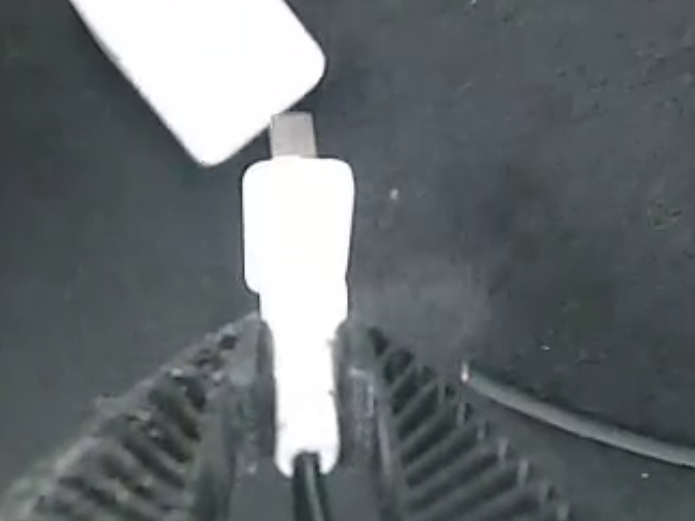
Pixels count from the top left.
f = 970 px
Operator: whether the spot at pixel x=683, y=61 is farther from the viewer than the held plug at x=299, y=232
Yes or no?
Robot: Yes.
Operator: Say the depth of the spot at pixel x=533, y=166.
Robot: 0.208 m.
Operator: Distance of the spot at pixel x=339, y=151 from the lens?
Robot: 0.205 m.
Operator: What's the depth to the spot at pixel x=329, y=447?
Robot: 0.126 m.
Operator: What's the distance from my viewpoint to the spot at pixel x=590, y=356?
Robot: 0.220 m.
